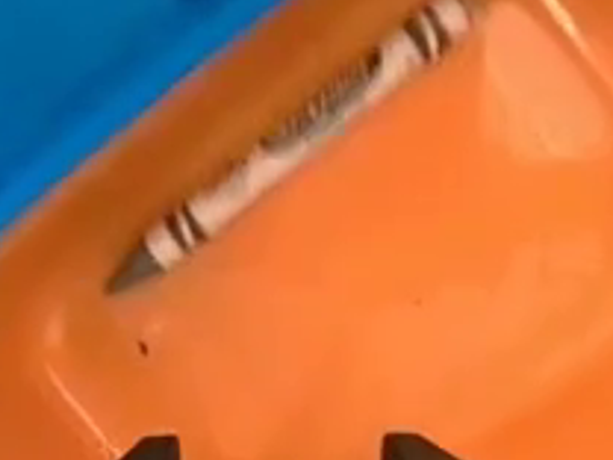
[request] With the point at (163, 66) as zero, what's the depth of the point at (585, 98)? Answer in mm. Leave out the unit.
[reply] 49
[request] Depth of the point at (163, 13) from the viewer? Answer in mm. Leave out the unit.
[reply] 191
[request] Does the point at (160, 420) sit beyond the 310 mm mark from the camera? (yes/no)
[reply] No.
[request] What is the distance between the camera and the point at (293, 10)? Answer in mm. Leave out the unit.
[reply] 187
[request] What depth does the camera see the point at (505, 287) at? Answer in mm. Leave out the unit.
[reply] 199
